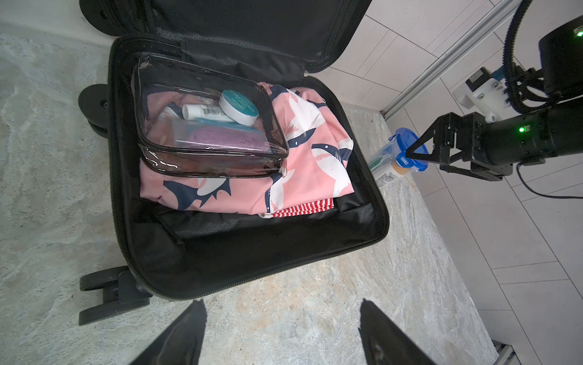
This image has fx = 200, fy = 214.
Question: What's the distance to the point at (x=452, y=59) from the camera position, in inches? Number only.
Answer: 23.0

Question: I want the one farther from the camera, the luggage at (x=120, y=158) or the point at (x=412, y=248).
Answer: point at (x=412, y=248)

Question: Estimate depth: the point at (x=349, y=112). I need it in inches. Number only.
Answer: 24.7

Question: How far away does the point at (x=376, y=160) sit from the point where this was shot, in inches? Number only.
Answer: 17.5

Question: how far behind the point at (x=316, y=103), depth-wise, is the point at (x=375, y=37), in inches? Number only.
Answer: 6.2

Question: What depth does the camera see the point at (x=335, y=260) at, in inches? Number only.
Answer: 15.3

